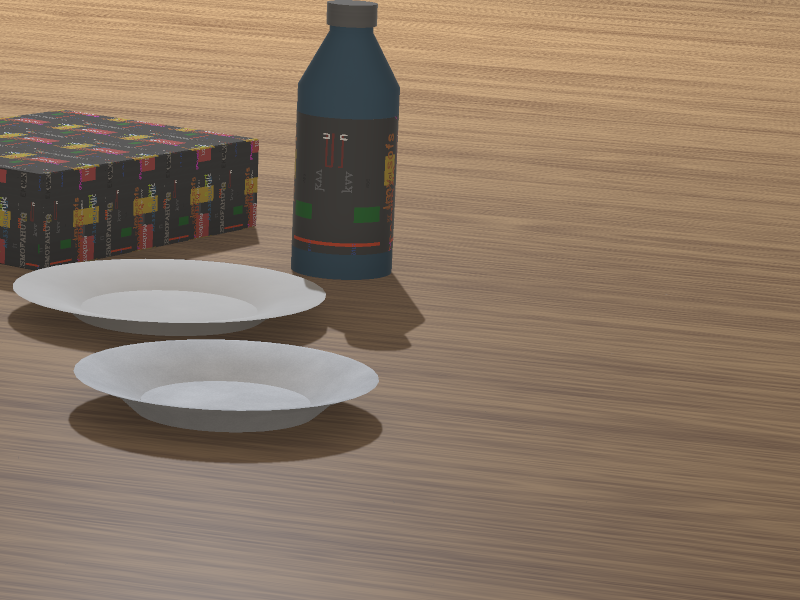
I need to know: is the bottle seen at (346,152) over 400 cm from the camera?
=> no
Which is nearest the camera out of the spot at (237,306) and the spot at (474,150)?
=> the spot at (237,306)
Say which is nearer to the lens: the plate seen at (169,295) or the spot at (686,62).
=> the plate seen at (169,295)
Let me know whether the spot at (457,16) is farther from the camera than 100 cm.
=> yes
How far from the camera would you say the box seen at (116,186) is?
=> 170 cm
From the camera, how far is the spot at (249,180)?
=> 181 cm
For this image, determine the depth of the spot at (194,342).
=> 141 cm
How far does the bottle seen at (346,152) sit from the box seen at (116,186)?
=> 15 cm
